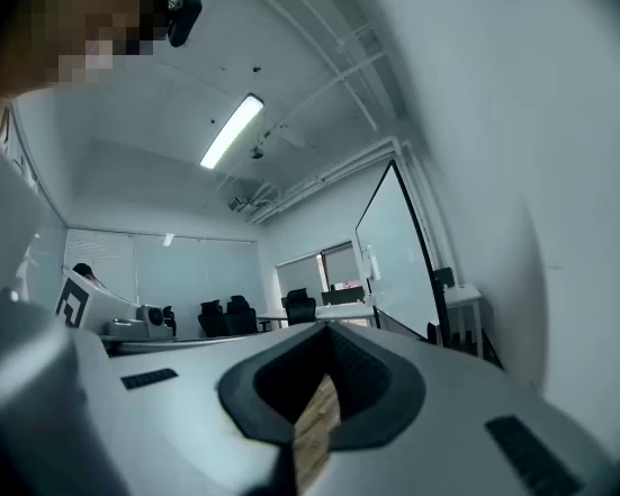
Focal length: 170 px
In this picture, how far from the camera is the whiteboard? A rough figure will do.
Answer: 3 ft
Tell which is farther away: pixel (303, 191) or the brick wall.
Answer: not found
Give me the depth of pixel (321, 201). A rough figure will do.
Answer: 10 ft
